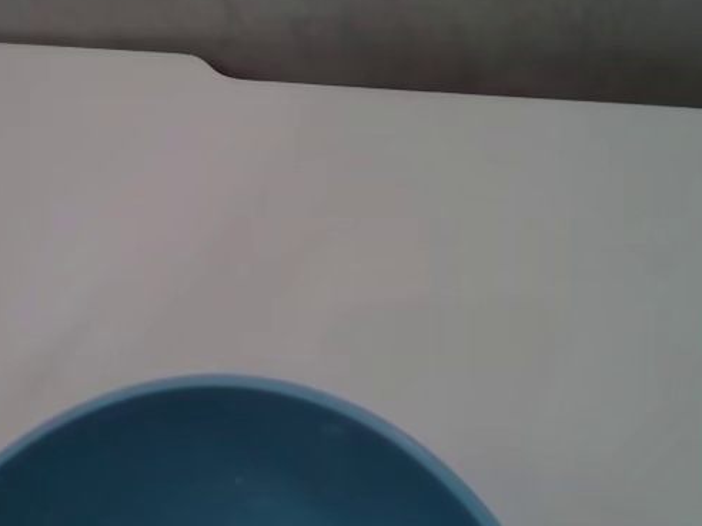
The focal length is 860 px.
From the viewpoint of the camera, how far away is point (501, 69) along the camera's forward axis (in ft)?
1.67

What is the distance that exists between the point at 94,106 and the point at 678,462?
39.3 cm

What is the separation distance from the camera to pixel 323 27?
0.53 m

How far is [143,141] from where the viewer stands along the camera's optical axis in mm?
506

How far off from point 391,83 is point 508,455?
28.2 centimetres

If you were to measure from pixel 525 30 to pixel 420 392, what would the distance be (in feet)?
0.76

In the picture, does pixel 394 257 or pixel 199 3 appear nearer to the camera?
pixel 394 257

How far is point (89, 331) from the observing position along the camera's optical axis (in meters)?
0.41

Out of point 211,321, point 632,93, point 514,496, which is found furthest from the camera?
point 632,93

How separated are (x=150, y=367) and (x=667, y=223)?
246mm

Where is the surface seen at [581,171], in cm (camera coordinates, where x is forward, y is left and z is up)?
(43.3, -11.4, 4.5)

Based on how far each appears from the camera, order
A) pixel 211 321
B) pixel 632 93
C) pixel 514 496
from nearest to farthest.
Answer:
pixel 514 496, pixel 211 321, pixel 632 93

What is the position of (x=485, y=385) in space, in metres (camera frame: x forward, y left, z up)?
(0.358, -0.056, -0.051)

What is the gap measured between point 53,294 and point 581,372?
25.8 cm

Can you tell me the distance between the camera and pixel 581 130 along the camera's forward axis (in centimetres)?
45.3

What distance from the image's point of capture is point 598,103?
0.47 meters

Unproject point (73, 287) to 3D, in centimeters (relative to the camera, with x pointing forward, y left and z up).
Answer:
(43.4, 14.0, -1.2)

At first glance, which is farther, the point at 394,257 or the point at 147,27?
the point at 147,27

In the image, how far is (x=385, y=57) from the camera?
20.81 inches

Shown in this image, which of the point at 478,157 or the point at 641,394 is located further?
the point at 478,157

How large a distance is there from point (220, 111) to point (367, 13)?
4.05 inches

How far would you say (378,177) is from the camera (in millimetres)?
452

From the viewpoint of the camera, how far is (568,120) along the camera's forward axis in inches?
18.09
